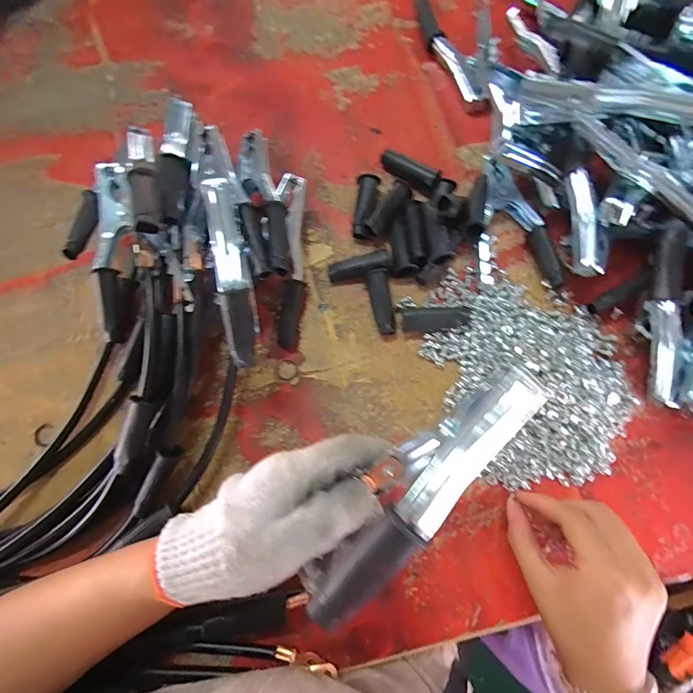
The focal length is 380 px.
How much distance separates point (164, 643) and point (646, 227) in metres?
0.552

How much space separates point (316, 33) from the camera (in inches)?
17.50

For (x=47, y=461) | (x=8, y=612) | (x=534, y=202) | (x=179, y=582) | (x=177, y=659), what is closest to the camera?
(x=179, y=582)

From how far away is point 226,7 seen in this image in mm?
449

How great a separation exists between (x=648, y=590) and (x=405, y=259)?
296 mm

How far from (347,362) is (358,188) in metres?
0.178

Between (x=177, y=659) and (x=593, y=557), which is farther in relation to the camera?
(x=177, y=659)

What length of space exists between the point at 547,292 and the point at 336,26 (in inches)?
15.44

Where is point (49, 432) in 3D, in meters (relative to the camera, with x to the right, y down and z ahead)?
(-0.277, 0.080, 0.352)

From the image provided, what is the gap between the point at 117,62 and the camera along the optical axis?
0.447 meters

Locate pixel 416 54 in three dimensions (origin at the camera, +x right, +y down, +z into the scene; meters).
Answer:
(0.079, -0.331, 0.429)

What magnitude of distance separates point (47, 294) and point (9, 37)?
333 mm

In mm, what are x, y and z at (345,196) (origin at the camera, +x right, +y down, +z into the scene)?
(-1, -157, 396)

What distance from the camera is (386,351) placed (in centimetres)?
36.1

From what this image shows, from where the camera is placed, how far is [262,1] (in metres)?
0.449

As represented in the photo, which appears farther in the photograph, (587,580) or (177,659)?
(177,659)

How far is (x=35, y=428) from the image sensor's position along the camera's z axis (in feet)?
1.159

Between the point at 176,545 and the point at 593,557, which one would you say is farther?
the point at 593,557

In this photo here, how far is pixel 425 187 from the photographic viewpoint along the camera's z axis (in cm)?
38.0

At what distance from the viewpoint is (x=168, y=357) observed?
33.2cm

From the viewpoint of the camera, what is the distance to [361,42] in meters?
0.436

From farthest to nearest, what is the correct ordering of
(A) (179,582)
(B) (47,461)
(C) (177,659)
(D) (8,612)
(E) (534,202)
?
(E) (534,202) → (B) (47,461) → (C) (177,659) → (D) (8,612) → (A) (179,582)

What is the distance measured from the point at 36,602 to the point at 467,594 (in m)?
0.310
